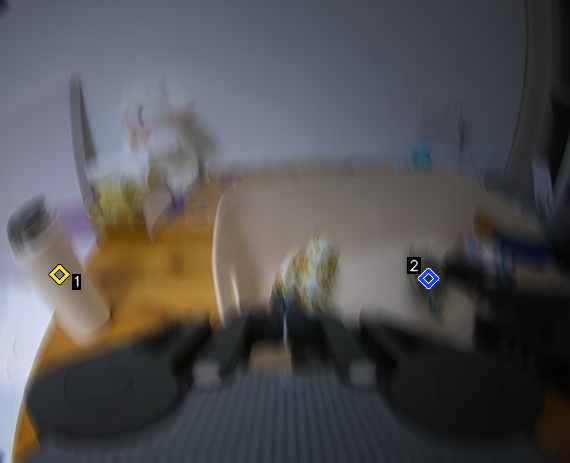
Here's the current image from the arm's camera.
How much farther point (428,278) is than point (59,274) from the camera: 8.5 cm.
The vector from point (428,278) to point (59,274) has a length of 37.5 cm.
